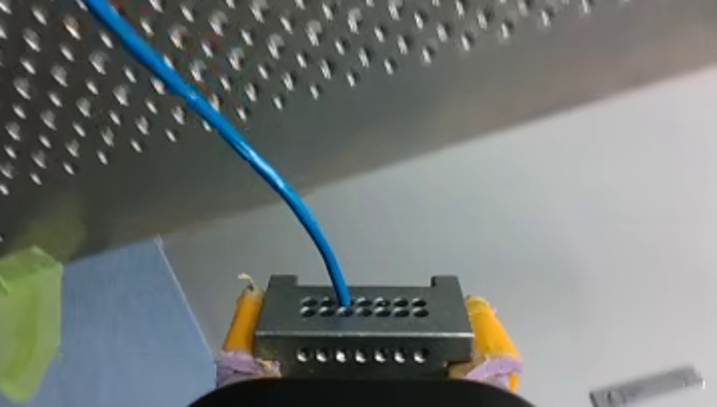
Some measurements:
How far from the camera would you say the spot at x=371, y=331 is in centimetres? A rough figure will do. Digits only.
11
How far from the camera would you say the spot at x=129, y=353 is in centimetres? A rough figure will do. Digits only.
56
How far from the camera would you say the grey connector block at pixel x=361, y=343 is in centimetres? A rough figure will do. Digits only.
11
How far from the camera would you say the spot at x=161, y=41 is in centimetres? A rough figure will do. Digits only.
28
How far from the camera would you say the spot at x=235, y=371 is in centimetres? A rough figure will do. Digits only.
11
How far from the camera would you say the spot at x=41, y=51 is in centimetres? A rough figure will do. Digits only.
28
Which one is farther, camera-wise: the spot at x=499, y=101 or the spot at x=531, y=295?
spot at x=531, y=295
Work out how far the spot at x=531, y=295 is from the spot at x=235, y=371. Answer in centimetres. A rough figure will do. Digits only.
63
